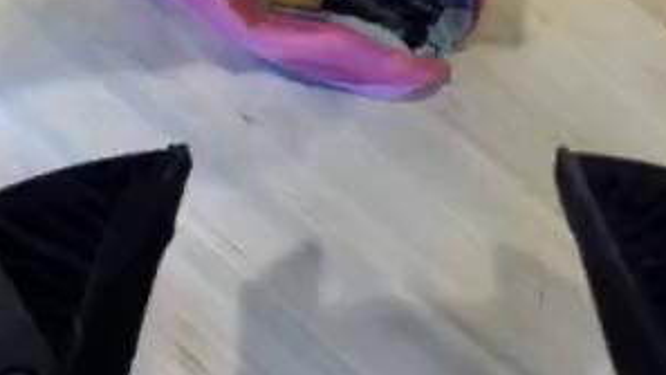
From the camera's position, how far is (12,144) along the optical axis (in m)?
0.491

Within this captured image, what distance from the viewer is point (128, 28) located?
49.6cm

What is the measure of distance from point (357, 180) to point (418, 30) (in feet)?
0.317

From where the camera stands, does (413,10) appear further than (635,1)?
No

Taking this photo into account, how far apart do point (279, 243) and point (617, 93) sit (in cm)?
22.6

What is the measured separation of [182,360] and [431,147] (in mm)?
189

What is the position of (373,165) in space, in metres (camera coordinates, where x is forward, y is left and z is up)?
(0.494, -0.024, 0.014)

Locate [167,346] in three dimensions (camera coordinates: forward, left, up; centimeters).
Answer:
(48.6, 9.4, -9.0)

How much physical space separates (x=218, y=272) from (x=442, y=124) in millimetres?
159

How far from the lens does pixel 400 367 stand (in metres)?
0.488

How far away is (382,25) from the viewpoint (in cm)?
46.5

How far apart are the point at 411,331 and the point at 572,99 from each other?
17.0 centimetres

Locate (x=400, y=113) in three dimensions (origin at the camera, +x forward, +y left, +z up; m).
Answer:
(0.496, -0.041, 0.045)

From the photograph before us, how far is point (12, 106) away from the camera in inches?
19.36

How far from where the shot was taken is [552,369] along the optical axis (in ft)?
1.603

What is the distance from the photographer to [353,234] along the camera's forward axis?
1.611ft

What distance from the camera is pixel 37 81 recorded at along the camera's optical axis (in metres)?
0.493

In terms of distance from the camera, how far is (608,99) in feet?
1.633

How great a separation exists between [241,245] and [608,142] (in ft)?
0.756
